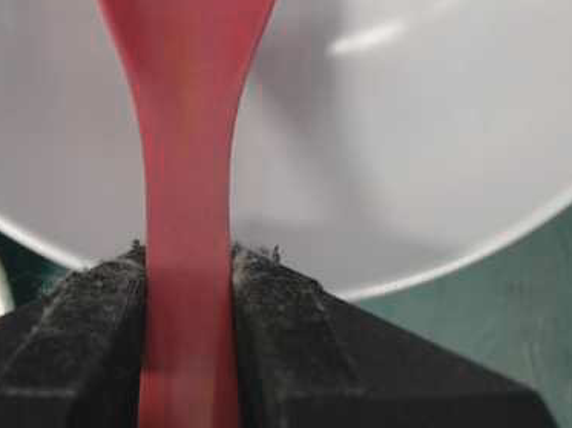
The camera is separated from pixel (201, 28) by 0.17 meters.
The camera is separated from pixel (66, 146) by 0.18 meters.
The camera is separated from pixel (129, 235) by 0.18 meters.
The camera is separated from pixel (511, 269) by 0.23 meters.
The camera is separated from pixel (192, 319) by 0.15 meters.
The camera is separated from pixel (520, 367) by 0.25 meters.
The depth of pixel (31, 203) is 0.17 meters.
